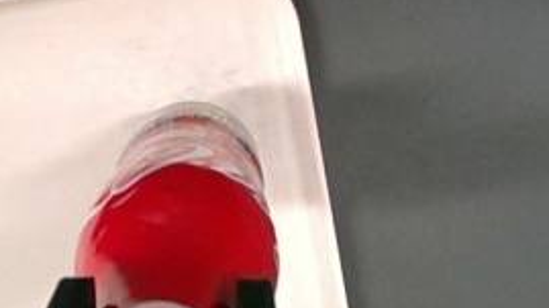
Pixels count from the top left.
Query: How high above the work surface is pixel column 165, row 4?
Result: 0.000 metres
